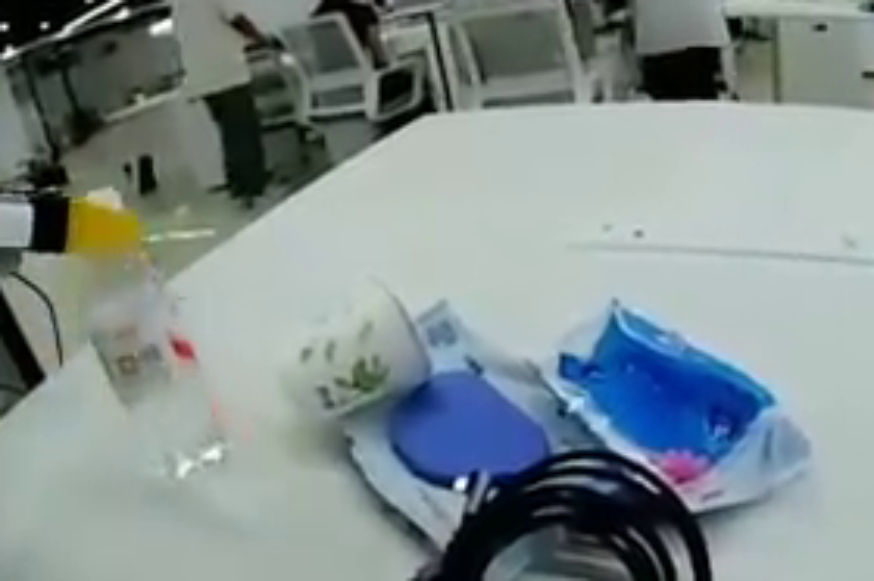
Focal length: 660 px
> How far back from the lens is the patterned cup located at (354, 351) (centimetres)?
approximately 37.6 cm
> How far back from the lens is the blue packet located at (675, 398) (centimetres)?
approximately 33.9 cm
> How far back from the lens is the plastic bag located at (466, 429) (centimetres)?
approximately 37.4 cm
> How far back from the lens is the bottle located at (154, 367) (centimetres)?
approximately 34.3 cm
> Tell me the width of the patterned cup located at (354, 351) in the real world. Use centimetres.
approximately 8.1 cm
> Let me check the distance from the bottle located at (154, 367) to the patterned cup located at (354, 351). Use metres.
approximately 0.115 m
